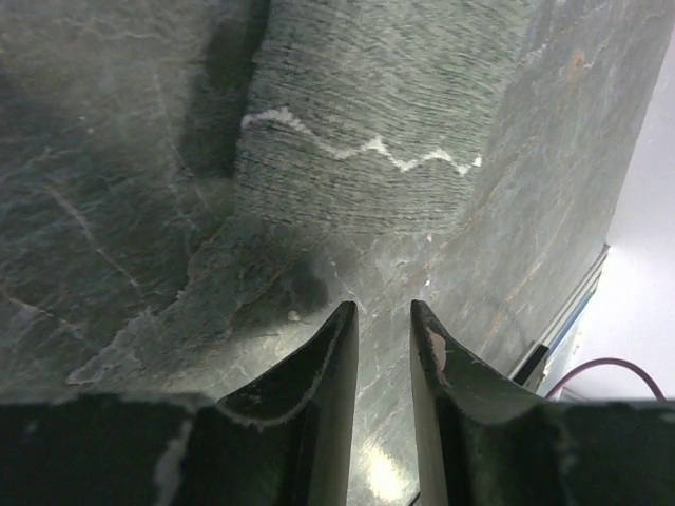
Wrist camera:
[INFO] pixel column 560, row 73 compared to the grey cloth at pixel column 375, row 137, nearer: grey cloth at pixel column 375, row 137
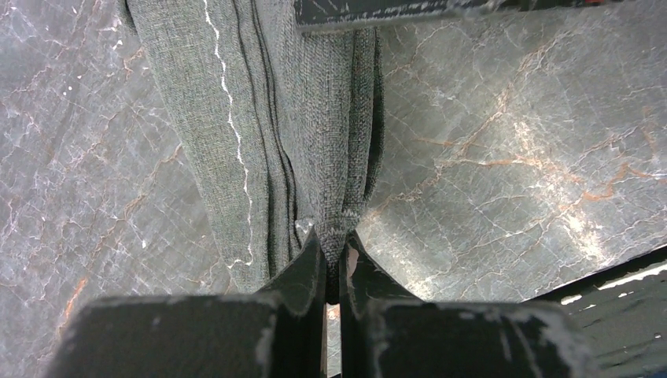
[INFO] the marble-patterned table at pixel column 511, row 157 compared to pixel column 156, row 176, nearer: marble-patterned table at pixel column 511, row 157
